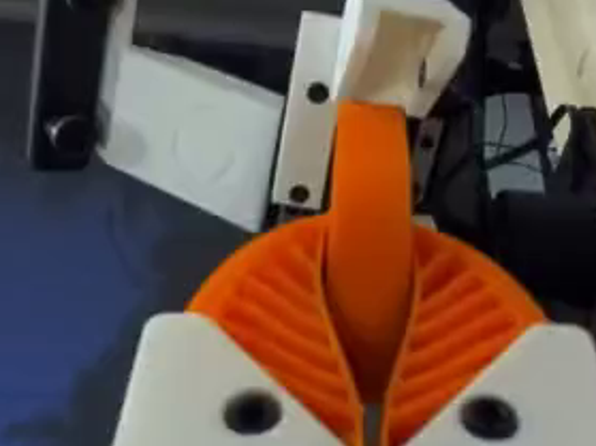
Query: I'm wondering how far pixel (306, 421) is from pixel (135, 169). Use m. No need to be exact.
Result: Roughly 0.23 metres in a straight line.
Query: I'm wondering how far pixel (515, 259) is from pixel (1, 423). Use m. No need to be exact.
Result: Roughly 2.01 metres in a straight line.
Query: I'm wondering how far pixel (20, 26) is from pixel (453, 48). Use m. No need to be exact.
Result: Roughly 3.03 metres in a straight line.
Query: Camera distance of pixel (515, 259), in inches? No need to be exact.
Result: 17 inches.
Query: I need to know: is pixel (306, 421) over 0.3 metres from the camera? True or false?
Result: False
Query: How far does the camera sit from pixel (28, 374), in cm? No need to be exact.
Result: It's 223 centimetres away.
